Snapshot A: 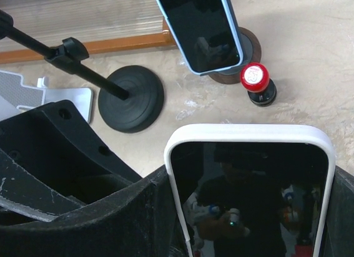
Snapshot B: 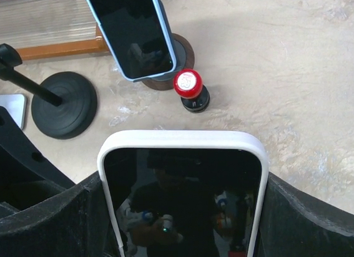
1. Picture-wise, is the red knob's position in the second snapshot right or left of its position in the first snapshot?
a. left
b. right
a
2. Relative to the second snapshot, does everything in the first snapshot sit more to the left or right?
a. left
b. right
b
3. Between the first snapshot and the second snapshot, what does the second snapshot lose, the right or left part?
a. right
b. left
b
